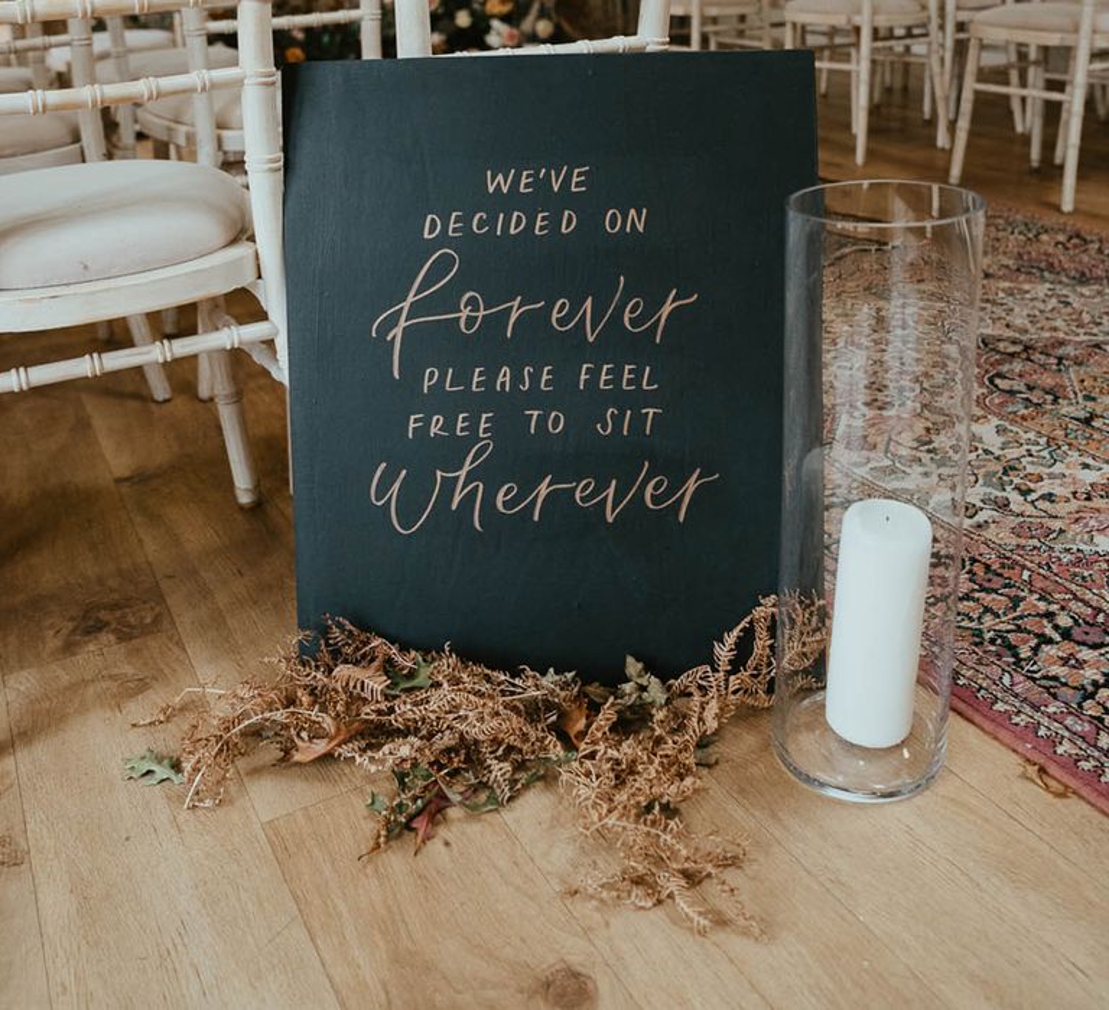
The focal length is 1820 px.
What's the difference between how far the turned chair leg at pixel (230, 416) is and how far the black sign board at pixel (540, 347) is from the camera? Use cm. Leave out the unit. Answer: 44
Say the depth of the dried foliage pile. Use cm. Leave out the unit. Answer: 164
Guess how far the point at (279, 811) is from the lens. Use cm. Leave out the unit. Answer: 162
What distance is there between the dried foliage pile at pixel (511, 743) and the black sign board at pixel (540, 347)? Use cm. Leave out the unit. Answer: 36
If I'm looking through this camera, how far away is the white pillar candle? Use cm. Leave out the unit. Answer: 156
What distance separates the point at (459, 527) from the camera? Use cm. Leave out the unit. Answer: 167
